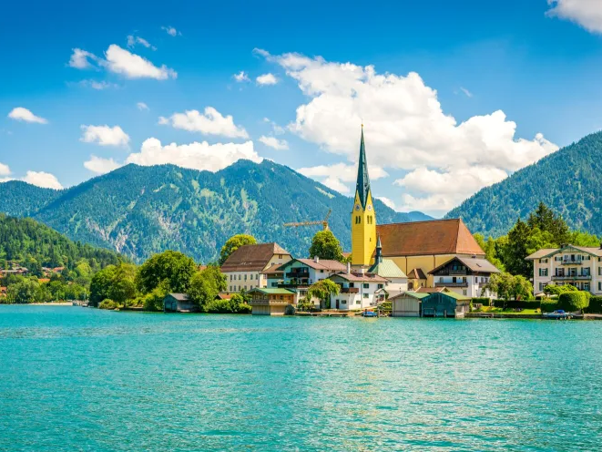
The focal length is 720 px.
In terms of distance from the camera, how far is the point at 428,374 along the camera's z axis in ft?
131

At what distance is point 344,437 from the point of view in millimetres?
24721

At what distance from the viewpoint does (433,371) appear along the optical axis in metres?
41.1

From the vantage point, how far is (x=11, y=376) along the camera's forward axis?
128 ft

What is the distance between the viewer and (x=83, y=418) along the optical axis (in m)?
27.4

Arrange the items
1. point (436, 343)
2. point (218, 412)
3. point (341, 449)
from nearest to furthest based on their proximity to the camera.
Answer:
point (341, 449)
point (218, 412)
point (436, 343)

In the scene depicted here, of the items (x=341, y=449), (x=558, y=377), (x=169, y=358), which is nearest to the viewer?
(x=341, y=449)

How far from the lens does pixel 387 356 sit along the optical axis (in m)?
48.8

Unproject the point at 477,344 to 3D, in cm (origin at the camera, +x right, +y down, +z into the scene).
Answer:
(1422, 951, 5838)

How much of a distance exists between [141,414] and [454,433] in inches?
473

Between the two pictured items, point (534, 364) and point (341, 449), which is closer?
point (341, 449)

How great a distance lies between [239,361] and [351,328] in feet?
114

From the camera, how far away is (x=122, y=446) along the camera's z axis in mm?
23240

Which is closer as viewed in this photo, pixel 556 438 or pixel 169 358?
pixel 556 438

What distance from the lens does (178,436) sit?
24.7 meters

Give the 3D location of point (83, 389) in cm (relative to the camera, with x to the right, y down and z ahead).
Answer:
(-1046, 786, 3429)

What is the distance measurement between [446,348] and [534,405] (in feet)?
78.9

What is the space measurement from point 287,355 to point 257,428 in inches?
918

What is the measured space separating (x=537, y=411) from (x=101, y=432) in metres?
17.1

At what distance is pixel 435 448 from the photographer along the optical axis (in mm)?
23330

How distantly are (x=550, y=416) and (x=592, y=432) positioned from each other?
2748 mm

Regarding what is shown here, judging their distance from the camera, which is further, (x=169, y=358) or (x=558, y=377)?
(x=169, y=358)

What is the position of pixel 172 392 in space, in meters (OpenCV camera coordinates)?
(-6.00, 7.77, 33.47)
